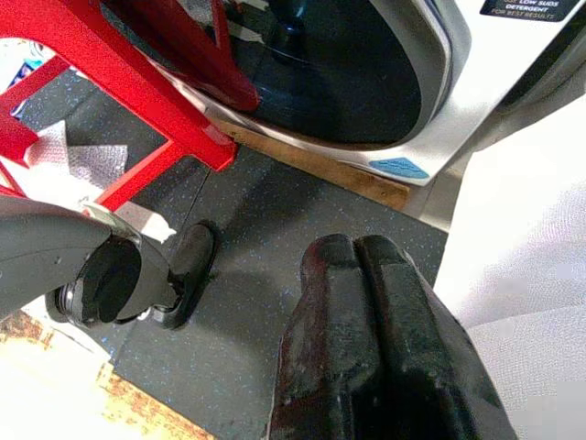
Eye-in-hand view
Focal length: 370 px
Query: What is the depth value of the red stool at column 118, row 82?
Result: Roughly 47.4 centimeters.
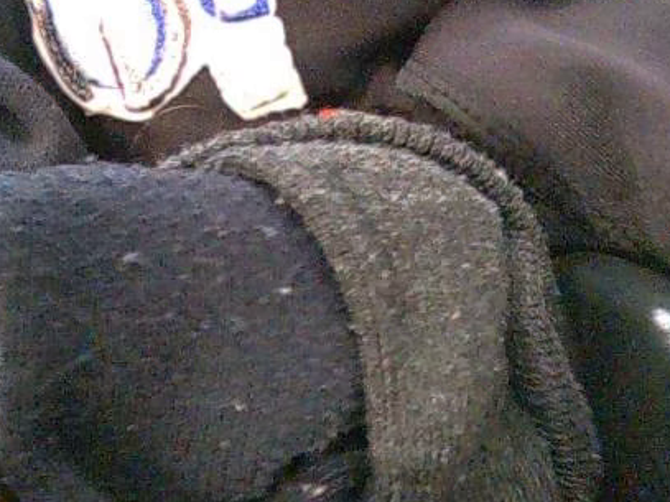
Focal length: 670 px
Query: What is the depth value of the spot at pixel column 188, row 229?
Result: Roughly 6.0 centimeters.
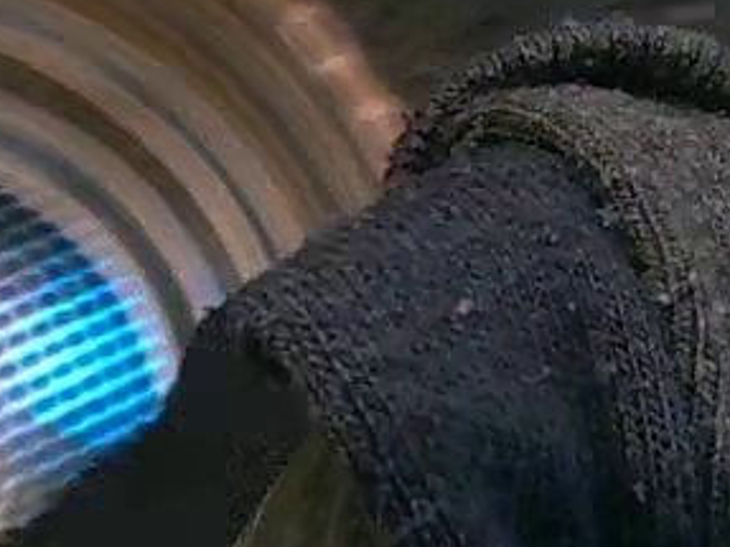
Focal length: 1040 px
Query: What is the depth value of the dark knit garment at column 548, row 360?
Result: Roughly 6.2 centimeters.
